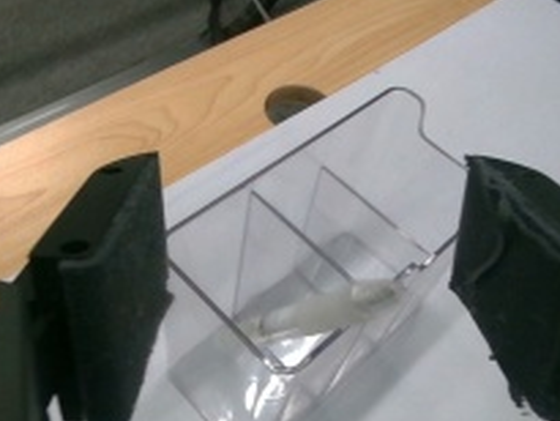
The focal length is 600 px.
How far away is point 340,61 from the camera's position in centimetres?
45.2

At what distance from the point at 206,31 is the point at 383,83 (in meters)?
1.13

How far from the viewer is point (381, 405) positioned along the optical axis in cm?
26.6

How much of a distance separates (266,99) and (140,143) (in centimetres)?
9.4

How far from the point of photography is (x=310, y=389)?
0.725 ft

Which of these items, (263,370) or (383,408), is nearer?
(263,370)

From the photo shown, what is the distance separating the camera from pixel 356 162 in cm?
25.6

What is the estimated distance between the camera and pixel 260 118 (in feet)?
1.32

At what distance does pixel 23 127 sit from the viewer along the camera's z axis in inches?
46.72

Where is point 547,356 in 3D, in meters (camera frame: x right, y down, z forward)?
(0.038, 0.021, 0.082)

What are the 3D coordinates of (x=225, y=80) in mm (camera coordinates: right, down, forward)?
(-38, -90, 422)

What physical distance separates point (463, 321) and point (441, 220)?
70 millimetres

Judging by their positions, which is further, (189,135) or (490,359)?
(189,135)

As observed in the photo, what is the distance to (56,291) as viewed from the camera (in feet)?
0.27

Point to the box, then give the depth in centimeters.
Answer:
(241, 395), 20.4 centimeters

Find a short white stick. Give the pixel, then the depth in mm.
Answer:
(329,307), 186 mm

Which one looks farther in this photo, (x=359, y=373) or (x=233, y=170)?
(x=233, y=170)

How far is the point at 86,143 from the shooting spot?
0.37 m

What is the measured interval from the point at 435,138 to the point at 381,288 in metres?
0.22
